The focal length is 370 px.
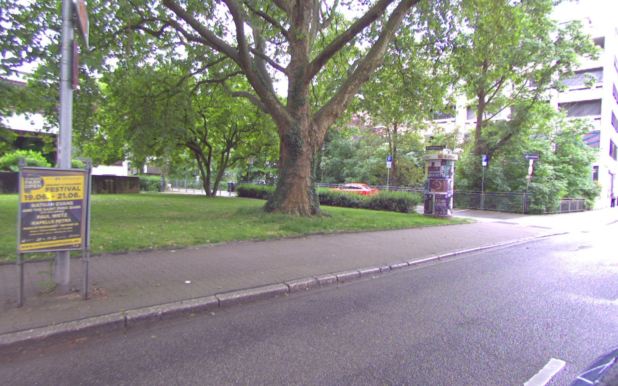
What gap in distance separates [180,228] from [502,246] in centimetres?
869

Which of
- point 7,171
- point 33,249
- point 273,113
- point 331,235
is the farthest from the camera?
point 7,171

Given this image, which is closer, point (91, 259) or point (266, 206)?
point (91, 259)

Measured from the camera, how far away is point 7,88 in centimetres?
1056

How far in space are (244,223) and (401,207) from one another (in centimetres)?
1236

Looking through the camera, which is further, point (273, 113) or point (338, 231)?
point (273, 113)

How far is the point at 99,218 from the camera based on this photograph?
1087cm

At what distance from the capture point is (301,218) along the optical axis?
1161 cm

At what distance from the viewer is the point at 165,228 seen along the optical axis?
8.90 m

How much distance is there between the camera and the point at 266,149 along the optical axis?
28313 mm

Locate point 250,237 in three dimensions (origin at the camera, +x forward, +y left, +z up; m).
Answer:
(8.81, 1.39, -1.03)

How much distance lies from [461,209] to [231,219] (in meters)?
17.2

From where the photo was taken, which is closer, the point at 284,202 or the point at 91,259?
the point at 91,259

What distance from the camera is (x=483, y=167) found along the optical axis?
2596 centimetres

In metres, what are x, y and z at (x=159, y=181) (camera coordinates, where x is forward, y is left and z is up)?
(32.87, 13.45, 0.97)

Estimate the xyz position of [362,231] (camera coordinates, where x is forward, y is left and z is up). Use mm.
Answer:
(11325, -1568, -1116)

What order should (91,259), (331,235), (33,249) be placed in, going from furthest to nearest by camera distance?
1. (331,235)
2. (91,259)
3. (33,249)

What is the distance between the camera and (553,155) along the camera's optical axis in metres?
25.6

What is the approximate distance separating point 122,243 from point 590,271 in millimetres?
9058

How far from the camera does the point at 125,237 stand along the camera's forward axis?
7.57 m

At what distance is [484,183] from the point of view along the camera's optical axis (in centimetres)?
2573

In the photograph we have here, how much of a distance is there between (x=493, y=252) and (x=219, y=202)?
1406 centimetres

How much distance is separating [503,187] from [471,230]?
41.6ft
